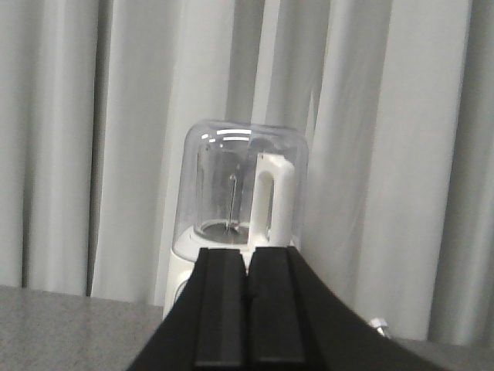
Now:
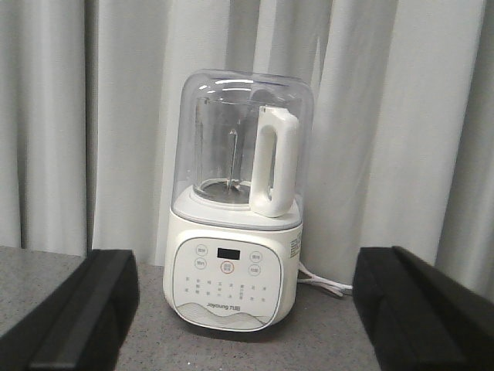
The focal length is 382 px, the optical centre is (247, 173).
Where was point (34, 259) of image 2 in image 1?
[34, 298]
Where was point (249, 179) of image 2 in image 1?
[248, 220]
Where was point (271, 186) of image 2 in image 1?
[269, 227]
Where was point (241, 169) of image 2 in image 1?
[241, 211]
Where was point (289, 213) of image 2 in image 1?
hidden
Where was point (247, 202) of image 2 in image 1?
[246, 242]
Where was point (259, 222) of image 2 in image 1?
hidden
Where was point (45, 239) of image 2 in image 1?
[46, 278]
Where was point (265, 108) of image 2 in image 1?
[262, 155]
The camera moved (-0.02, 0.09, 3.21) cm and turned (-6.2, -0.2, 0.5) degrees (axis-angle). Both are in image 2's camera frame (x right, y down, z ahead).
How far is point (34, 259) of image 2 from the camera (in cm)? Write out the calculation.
Match in image 1: (34, 298)
Lens distortion: small
Corrected for the turn = (34, 298) rotated by (6.2, 0.2, -0.5) degrees = (43, 255)
Disparity in x = 43 - 34 = 9 px, too small to triangulate
Estimated depth ≈ 71.6 cm
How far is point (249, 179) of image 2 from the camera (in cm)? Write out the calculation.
Match in image 1: (248, 220)
Lens distortion: small
Corrected for the turn = (248, 220) rotated by (6.2, 0.2, -0.5) degrees = (250, 178)
Disparity in x = 250 - 249 = 1 px, too small to triangulate
Estimated depth ≈ 57.8 cm
